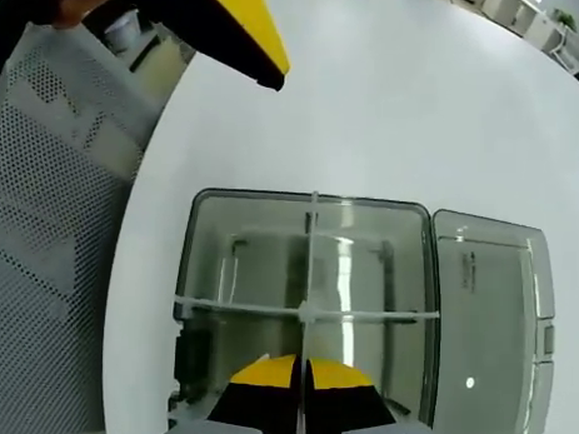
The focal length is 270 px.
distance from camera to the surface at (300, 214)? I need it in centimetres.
about 13.6 centimetres
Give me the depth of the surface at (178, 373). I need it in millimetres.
about 93 millimetres
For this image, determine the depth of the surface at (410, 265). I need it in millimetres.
about 131 millimetres
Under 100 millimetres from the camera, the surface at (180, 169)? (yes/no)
no
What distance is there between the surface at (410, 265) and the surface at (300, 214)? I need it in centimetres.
about 6.6 centimetres
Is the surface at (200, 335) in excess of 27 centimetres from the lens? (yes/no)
no
